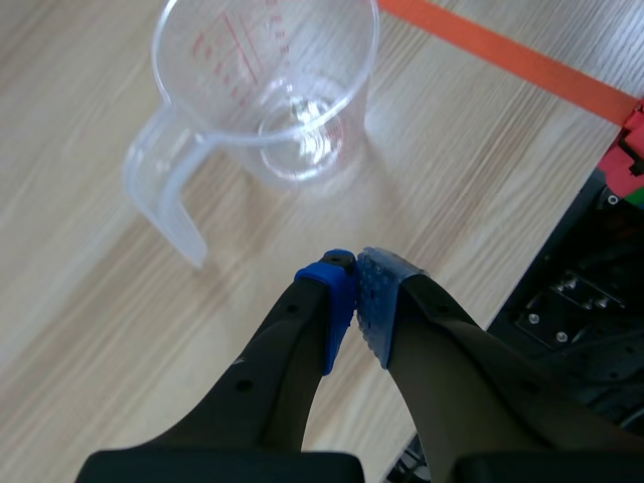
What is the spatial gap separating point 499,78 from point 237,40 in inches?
5.94

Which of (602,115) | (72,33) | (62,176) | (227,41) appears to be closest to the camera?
(227,41)

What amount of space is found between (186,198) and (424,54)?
0.562ft

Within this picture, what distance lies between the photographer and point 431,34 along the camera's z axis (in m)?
0.25

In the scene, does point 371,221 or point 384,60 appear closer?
point 371,221

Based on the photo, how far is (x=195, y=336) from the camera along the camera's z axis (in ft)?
0.72

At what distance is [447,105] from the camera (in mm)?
233

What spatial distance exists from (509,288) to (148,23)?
29.7 centimetres

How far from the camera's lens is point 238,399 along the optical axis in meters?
0.07

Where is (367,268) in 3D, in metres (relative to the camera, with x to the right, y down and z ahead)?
(0.012, 0.005, 0.107)

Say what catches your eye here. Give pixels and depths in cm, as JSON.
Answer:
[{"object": "empty measuring cup", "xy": [273, 91], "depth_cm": 25.3}]

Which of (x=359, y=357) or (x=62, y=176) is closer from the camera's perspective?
(x=359, y=357)

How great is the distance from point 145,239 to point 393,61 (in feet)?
0.62

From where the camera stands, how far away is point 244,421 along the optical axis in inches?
2.39

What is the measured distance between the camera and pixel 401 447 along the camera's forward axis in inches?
7.55

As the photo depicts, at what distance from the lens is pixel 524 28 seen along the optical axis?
238 mm

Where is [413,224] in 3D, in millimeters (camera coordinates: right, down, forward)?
(48, -13, 218)

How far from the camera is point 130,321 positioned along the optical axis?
0.23 metres
